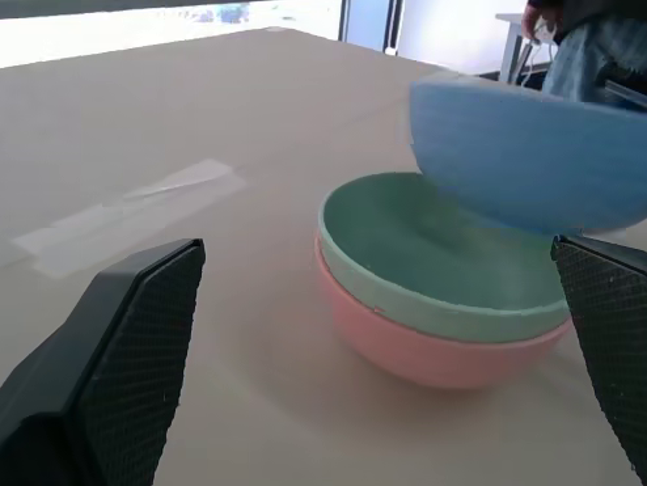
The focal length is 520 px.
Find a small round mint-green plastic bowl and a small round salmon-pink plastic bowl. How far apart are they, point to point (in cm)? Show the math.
Small round mint-green plastic bowl: pixel (447, 273), depth ≈ 30.1 cm
Small round salmon-pink plastic bowl: pixel (427, 360), depth ≈ 22.0 cm
Gap across the image ≈ 3.8 cm
Depth gap = 30.1 − 22.0 = 8.1 cm
Straight-line distance = √(gap across the image² + depth gap²) = √(3.8² + 8.1²) = 8.9 cm
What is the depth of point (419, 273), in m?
0.303
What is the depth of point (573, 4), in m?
1.013
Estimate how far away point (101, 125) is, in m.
0.500
